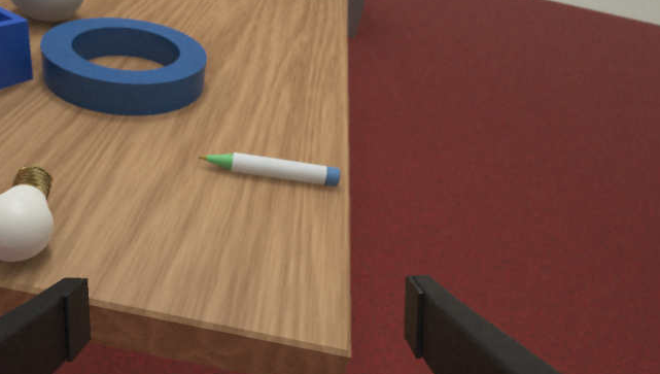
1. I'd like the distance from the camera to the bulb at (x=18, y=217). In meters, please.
0.208 meters
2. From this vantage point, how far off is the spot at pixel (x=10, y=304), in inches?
8.7 inches
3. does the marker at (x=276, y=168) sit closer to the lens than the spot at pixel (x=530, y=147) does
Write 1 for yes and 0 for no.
1
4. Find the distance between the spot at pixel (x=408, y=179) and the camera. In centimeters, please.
175.6 centimeters
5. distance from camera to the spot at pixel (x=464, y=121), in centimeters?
223.9 centimeters
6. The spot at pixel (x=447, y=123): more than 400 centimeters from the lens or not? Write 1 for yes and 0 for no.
0
